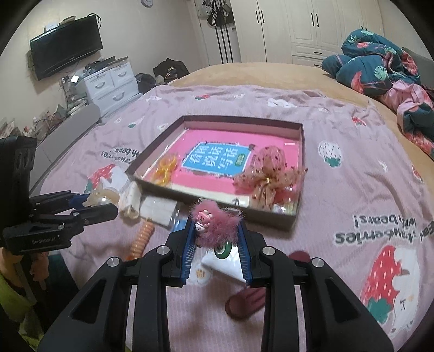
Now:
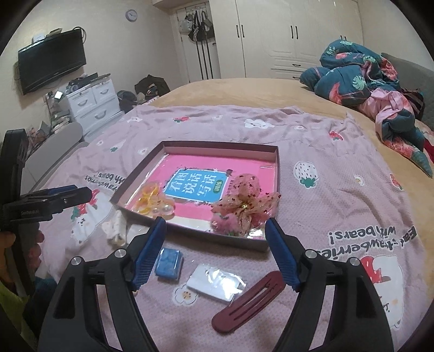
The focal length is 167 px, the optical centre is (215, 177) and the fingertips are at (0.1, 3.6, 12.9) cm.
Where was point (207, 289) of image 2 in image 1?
[224, 267]
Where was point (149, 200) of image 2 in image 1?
[166, 172]
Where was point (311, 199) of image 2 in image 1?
[336, 179]
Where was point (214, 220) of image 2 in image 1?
[236, 192]
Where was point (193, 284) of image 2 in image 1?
[208, 262]
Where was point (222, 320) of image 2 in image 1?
[237, 303]
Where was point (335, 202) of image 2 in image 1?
[359, 184]
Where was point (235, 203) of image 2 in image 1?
[259, 175]
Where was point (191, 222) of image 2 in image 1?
[211, 194]
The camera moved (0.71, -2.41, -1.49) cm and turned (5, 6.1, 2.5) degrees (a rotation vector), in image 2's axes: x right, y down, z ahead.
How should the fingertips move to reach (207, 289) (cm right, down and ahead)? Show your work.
In image 1: (224, 267)
Lens distortion: too large to triangulate
Depth ~ 17.5 cm
Right of the camera ~ -1.0 cm
Down from the camera ~ 14.0 cm
From the fingertips = (right, down, depth) - fingertips = (-1.0, 14.0, 17.5) - (0.1, 3.6, 12.9) = (-1.1, 10.4, 4.6) cm
Would closing now pinch that exact spot? no
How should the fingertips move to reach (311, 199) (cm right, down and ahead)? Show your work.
In image 1: (336, 179)
Lens distortion: too large to triangulate
Depth ~ 26.1 cm
Right of the camera ~ 17.1 cm
Down from the camera ~ 3.8 cm
From the fingertips = (right, down, depth) - fingertips = (17.1, 3.8, 26.1) - (0.1, 3.6, 12.9) = (17.0, 0.2, 13.2) cm
Would closing now pinch that exact spot? no
